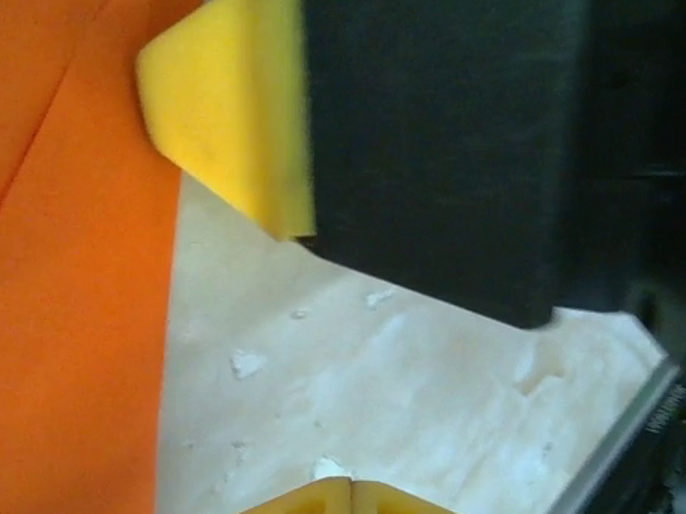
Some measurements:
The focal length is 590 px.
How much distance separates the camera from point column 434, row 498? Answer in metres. 0.177 metres.
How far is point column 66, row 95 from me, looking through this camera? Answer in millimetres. 90 millimetres, roughly.
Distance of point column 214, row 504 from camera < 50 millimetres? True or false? False
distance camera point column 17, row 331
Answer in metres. Roughly 0.089 metres.
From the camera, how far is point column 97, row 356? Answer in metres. 0.098 metres from the camera.
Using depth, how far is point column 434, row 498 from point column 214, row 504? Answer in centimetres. It's about 8.2 centimetres.
